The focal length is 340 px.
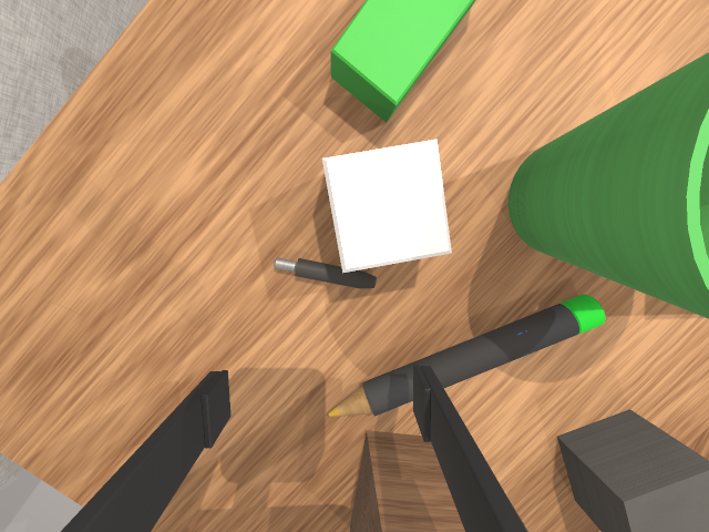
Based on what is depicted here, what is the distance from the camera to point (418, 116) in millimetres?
165

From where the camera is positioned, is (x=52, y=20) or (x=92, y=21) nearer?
(x=52, y=20)

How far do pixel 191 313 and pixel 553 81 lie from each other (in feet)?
0.707

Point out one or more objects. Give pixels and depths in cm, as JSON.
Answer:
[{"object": "cup", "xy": [628, 192], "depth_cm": 9.1}, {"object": "plug", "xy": [327, 273], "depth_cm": 16.4}, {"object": "block", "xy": [392, 48], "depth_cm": 13.4}, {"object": "cube", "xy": [388, 205], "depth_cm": 12.7}, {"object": "marker", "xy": [478, 355], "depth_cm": 16.7}]

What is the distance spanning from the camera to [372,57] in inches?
5.27

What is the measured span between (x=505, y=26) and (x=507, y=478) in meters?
0.243

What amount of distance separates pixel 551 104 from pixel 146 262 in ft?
0.709

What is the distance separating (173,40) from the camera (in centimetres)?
15.3

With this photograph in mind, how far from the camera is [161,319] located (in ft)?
0.562

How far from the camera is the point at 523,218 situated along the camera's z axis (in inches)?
6.27

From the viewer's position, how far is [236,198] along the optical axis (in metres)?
0.165

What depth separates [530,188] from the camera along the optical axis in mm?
149

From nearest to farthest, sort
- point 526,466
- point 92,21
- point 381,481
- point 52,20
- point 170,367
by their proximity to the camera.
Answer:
1. point 381,481
2. point 170,367
3. point 526,466
4. point 52,20
5. point 92,21

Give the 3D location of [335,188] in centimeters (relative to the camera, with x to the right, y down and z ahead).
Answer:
(-0.7, -2.9, 12.5)

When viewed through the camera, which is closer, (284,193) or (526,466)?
(284,193)

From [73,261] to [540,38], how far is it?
0.252 metres

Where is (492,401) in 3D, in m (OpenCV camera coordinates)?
(0.078, 0.077, 0.190)

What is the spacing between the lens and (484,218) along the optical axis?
0.572 ft
